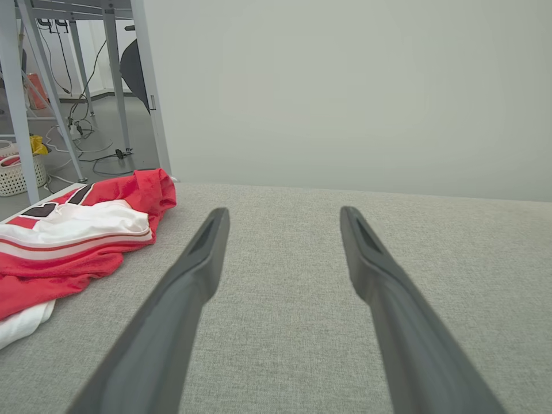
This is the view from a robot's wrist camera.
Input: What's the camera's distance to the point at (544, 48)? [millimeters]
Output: 504
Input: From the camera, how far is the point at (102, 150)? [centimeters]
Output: 159.3
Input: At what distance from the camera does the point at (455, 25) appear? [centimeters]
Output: 50.5
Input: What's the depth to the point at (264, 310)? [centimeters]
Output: 25.4
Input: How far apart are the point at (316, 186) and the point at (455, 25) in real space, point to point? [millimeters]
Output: 429
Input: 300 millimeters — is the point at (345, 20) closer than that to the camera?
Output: no
